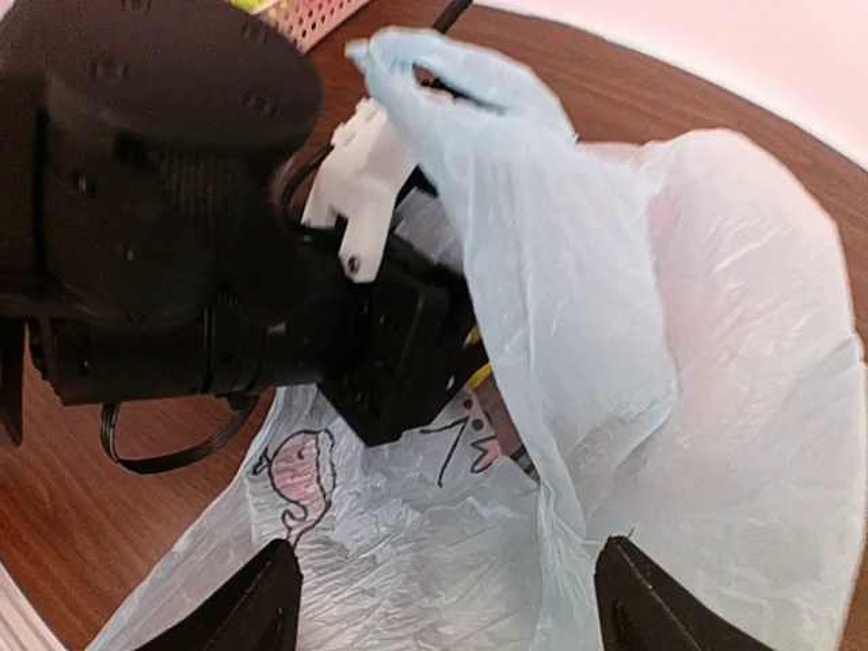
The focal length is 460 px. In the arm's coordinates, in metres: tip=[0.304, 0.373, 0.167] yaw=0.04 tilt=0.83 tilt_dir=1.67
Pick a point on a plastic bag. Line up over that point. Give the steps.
Plastic bag: at (727, 265)
Where the gripper would land: (467, 537)
Gap right in the image ≈ 0.189 m
Gap up in the image ≈ 0.159 m
Image right, in the arm's axes = (cos(yaw), sin(yaw)) = (cos(0.04), sin(0.04)) = (0.999, 0.040)
Image up, in the arm's axes = (-sin(yaw), cos(yaw)) = (-0.040, 0.999)
Move = gap right · image right + gap up · image up = 0.189 · (0.999, 0.040) + 0.159 · (-0.040, 0.999) = (0.182, 0.166) m
New position = tip + move = (0.304, 0.373) + (0.182, 0.166) = (0.486, 0.539) m
Length of the move = √(0.182² + 0.166²) = 0.246 m
Lined up already (within 0.02 m)? 0.246 ≥ 0.02, so no
